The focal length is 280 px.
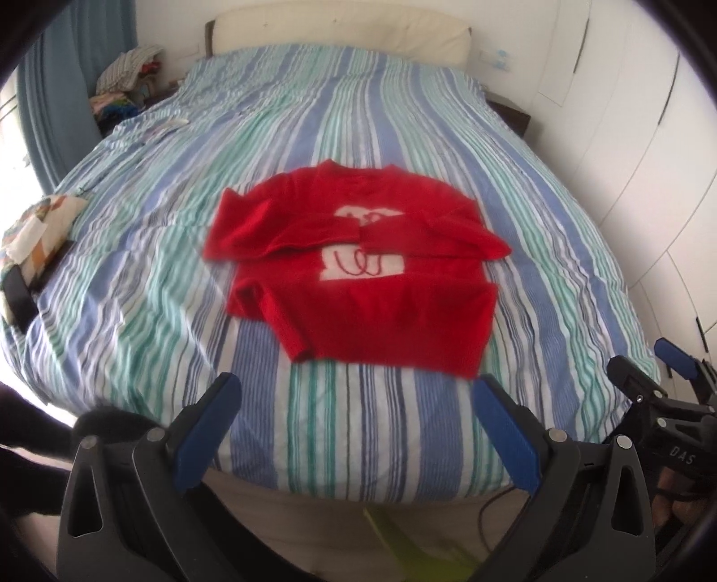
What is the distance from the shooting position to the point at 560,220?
1.608 feet

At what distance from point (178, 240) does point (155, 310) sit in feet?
0.433

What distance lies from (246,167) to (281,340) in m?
0.408

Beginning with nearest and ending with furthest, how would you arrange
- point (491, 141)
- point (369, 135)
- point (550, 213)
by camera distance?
point (550, 213)
point (369, 135)
point (491, 141)

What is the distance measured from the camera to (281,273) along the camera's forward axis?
35.3 cm

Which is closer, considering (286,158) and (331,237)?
(331,237)

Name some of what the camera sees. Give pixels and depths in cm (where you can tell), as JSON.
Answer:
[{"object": "cream headboard", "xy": [340, 35]}, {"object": "striped bed", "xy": [358, 125], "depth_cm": 64.6}, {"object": "small red sweater", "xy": [358, 286], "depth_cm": 31.7}, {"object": "folded patterned cloth", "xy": [40, 223]}]

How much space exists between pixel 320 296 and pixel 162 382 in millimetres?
215

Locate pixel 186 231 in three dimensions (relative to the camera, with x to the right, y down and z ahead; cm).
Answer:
(-27.8, -10.8, 38.5)

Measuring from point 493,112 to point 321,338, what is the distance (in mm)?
1277

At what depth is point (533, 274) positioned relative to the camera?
398mm

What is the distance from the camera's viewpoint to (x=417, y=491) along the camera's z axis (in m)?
0.237

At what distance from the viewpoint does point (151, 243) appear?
0.367m

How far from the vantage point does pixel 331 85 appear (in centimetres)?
95.2

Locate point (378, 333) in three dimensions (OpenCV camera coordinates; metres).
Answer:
(0.026, 0.041, 0.309)

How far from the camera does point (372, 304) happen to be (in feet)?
1.012

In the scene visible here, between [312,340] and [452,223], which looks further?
[452,223]

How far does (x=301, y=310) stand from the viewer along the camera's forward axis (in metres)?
0.297
